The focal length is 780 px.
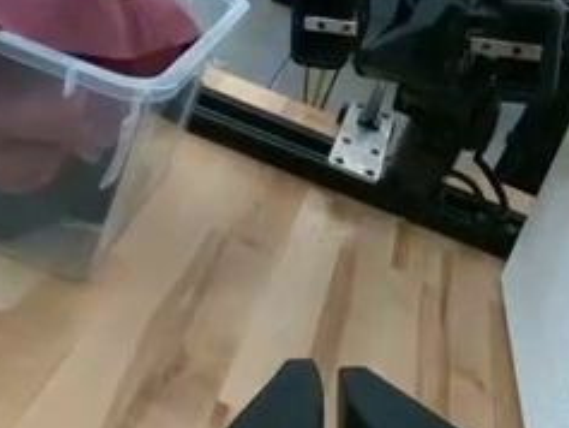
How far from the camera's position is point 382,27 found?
0.478 m

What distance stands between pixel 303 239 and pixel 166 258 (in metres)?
0.115

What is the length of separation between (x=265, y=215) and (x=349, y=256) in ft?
0.229

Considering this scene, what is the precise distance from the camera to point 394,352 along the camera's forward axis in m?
0.470

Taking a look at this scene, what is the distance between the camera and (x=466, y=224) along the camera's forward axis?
605 millimetres

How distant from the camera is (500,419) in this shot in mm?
441

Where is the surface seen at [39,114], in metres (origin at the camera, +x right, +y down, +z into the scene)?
(-0.124, -0.050, 0.391)

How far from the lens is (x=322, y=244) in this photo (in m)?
0.560

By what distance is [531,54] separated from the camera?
473 millimetres

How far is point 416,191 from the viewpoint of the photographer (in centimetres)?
58.1

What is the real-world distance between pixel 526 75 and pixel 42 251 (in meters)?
0.305

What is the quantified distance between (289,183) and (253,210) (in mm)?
55

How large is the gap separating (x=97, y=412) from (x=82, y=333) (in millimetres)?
56

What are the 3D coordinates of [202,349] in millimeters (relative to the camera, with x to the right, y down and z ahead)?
(-45, 74, 418)

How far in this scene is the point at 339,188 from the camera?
61.7 centimetres

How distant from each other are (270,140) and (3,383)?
32.1 cm

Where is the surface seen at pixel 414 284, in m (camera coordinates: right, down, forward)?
(0.090, 0.051, 0.550)

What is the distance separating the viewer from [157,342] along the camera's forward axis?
16.21 inches
